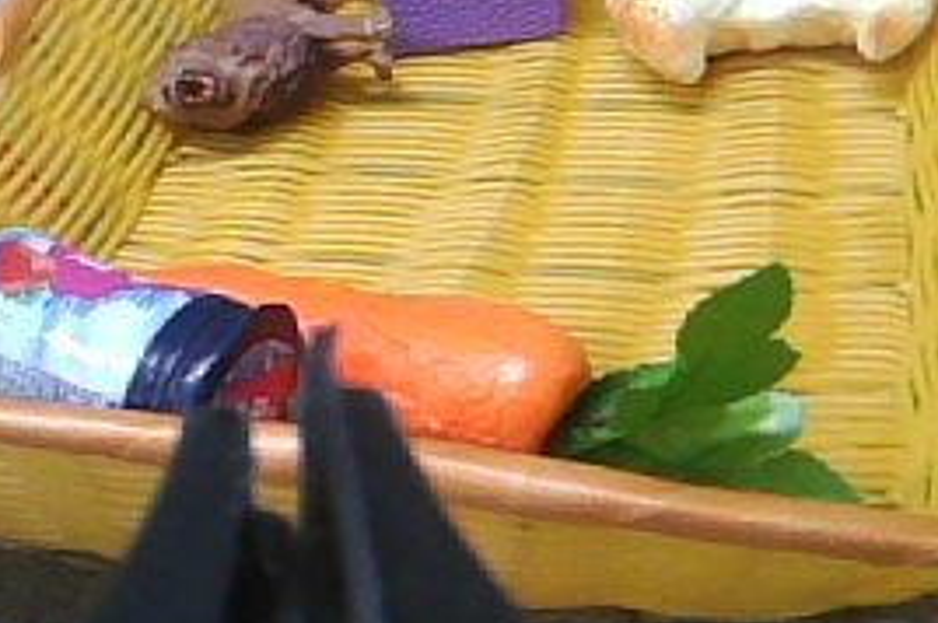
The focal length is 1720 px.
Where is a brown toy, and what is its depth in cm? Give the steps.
Position in the image: (243, 75)
Endpoints: (147, 87), (350, 13)
Size in pixels = sqrt((350 - 147)^2 + (87 - 13)^2) = 216 px
Physical size ≈ 6.9 cm
Depth = focal length * physical size / size in pixels = 1720 * 6.9 / 216 = 54.9 cm
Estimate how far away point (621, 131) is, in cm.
52.4
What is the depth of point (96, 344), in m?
0.36
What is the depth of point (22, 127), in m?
0.49
